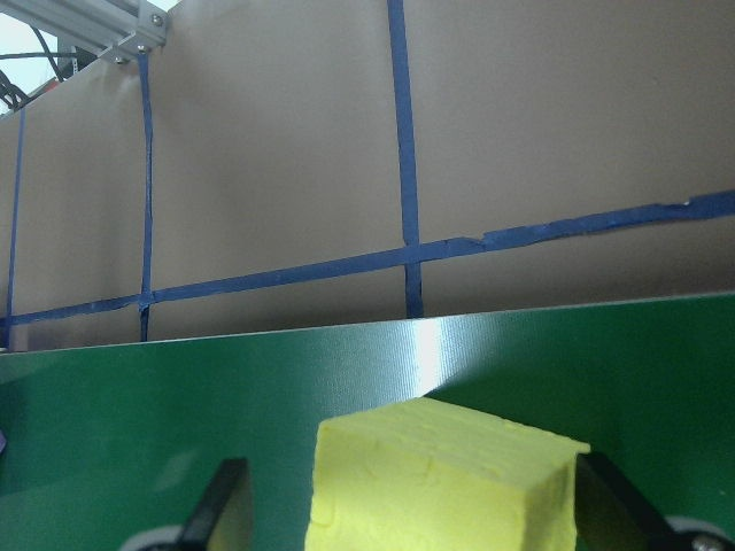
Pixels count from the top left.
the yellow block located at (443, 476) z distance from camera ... 5 in.
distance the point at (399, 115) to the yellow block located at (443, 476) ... 9 in.
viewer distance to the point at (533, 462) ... 6 in.
